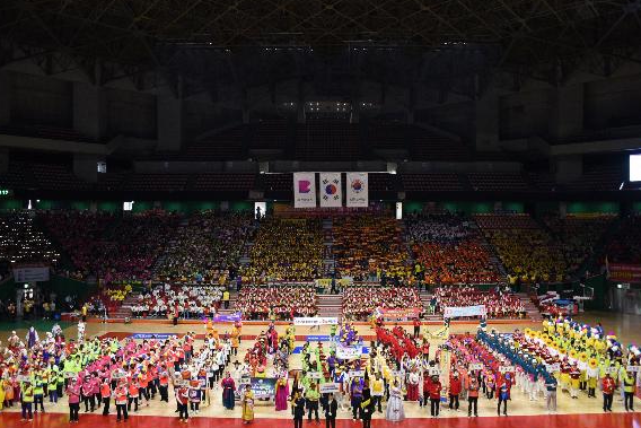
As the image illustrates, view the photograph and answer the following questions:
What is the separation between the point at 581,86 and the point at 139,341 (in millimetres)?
42202

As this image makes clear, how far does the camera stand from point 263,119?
2549 inches

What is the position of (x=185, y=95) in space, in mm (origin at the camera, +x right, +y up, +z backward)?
(-12772, 11223, -60586)

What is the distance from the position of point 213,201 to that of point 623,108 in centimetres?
3669

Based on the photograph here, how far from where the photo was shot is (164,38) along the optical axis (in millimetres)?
48274

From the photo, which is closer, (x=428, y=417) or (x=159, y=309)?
(x=428, y=417)

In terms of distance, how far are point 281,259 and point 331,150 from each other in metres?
14.8

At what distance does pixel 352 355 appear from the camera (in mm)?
27091

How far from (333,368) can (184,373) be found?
525 cm

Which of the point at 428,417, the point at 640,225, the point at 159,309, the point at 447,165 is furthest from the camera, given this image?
the point at 447,165

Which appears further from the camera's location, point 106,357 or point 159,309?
point 159,309

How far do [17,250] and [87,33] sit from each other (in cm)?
1672

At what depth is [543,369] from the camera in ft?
75.8

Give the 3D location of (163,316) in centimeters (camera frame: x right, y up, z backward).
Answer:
(-1034, -675, -4195)

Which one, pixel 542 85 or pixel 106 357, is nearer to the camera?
pixel 106 357

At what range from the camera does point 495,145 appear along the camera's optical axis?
61.4 meters

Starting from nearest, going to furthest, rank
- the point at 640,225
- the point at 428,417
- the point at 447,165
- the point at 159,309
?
1. the point at 428,417
2. the point at 159,309
3. the point at 640,225
4. the point at 447,165

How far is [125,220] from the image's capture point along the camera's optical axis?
55.3 meters

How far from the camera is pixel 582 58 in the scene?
5139 centimetres

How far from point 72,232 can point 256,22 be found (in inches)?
874

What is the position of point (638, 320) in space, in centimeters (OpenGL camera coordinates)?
(2041, -681, -4068)

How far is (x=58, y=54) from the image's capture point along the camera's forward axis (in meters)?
51.9

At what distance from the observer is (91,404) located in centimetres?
2247
